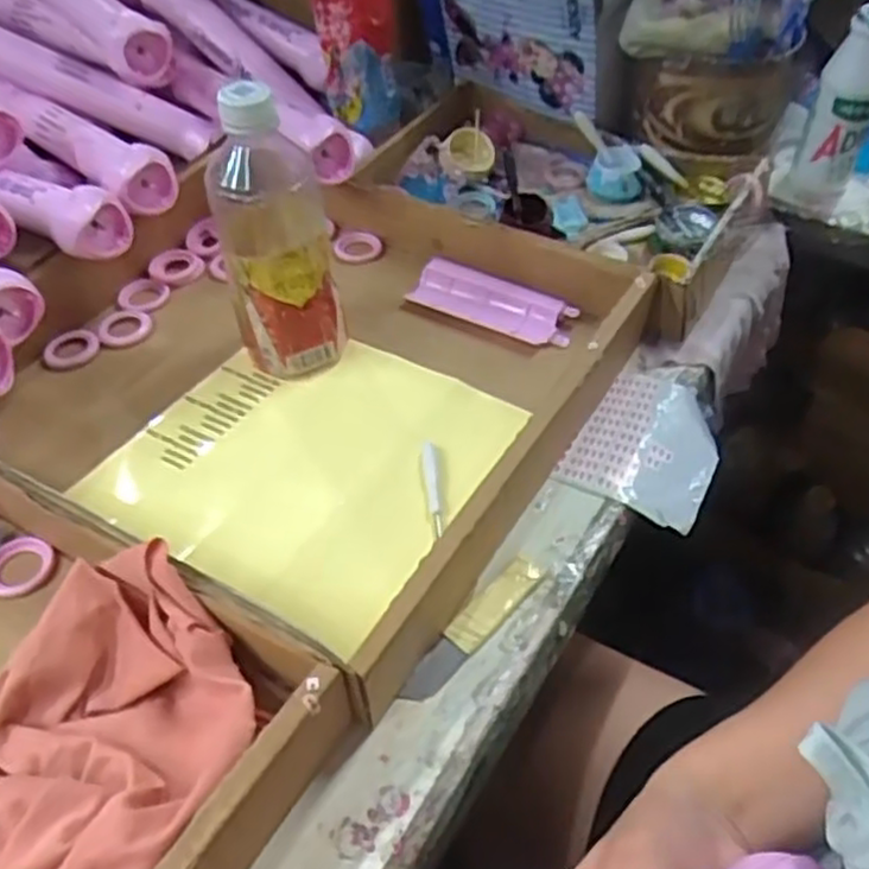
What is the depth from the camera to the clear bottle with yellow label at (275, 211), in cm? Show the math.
Edge pixels: (236, 79), (309, 375)
Real span across the line of sight ≈ 19.2 cm
Apparent span = √((309 − 236)² + (375 − 79)²) = 305 px
Focal length ≈ 840 px
Distance from the camera = focal length × real span / apparent span = 840 × 19.2 / 305 = 52.9 cm
